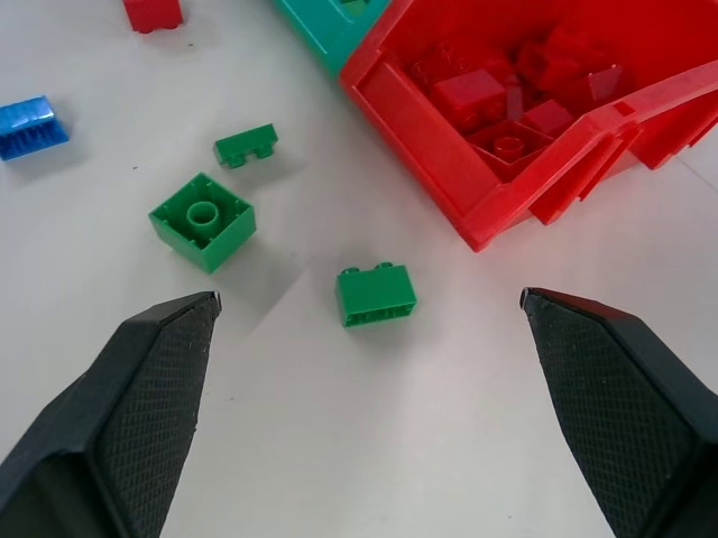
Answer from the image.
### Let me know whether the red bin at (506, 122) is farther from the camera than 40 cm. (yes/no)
no

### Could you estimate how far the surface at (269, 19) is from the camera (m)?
0.305 m.

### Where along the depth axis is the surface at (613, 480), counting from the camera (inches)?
Its depth is about 2.8 in.

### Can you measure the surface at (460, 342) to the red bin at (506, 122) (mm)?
I get 111 mm.

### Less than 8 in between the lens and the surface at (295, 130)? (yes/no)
no

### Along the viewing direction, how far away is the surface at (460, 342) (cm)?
Maybe 19.8 cm.

